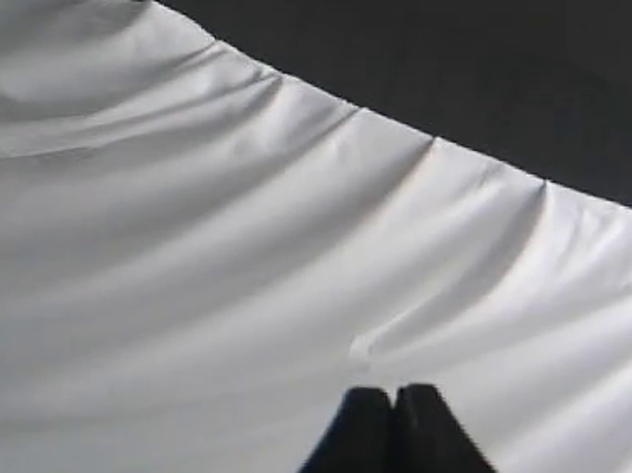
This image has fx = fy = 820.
The distance from the camera to the surface at (116,22) is 74 cm.
Between the surface at (81,312) and the surface at (352,83), the one more in the foreground is the surface at (81,312).
The surface at (14,150) and the surface at (116,22) sit about 14 cm from each other.
